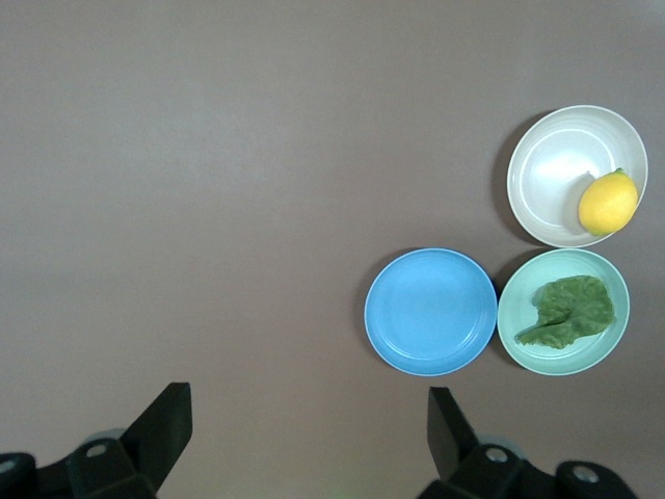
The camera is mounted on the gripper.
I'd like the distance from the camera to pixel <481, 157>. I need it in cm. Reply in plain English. Pixel <481, 157> appears at a camera distance of 58 cm.
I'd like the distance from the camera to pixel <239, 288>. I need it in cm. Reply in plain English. Pixel <239, 288> appears at a camera distance of 61 cm.
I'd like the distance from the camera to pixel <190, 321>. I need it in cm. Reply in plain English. Pixel <190, 321> appears at a camera distance of 62 cm.
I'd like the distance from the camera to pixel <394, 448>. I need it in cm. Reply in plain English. Pixel <394, 448> appears at a camera distance of 65 cm.
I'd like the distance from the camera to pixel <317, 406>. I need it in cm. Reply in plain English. Pixel <317, 406> appears at a camera distance of 64 cm.
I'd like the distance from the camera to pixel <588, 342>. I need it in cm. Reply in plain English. Pixel <588, 342> appears at a camera distance of 62 cm.
